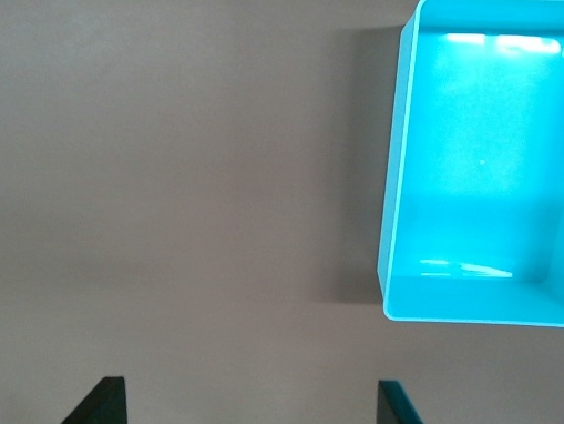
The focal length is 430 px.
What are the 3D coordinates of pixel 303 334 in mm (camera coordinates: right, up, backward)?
(29, -168, -581)

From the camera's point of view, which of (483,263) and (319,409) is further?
(319,409)

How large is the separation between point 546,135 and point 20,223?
663 mm

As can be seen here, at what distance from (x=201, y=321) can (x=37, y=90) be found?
1.154 feet

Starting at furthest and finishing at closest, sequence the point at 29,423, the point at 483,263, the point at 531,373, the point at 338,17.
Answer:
the point at 29,423
the point at 531,373
the point at 483,263
the point at 338,17

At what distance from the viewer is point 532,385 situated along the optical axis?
0.585 m

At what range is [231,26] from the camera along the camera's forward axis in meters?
0.489

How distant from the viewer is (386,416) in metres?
0.131

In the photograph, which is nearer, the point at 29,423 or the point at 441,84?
the point at 441,84

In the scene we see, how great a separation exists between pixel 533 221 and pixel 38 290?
0.656m

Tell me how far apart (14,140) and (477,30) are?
0.556 metres

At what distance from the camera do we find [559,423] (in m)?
0.599

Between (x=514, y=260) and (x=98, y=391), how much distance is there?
0.539 meters

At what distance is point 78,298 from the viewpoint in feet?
1.909

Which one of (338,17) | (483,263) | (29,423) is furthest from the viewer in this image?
(29,423)

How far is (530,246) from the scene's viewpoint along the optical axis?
53.4cm

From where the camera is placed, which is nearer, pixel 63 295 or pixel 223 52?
pixel 223 52

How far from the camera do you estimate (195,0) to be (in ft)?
1.587

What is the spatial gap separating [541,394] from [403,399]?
600 mm

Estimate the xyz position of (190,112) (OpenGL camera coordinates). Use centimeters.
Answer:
(-10.9, 11.7, -51.4)

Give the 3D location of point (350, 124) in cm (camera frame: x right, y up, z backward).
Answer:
(8.1, 10.2, -51.0)

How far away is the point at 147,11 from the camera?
489mm

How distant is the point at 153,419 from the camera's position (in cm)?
62.8
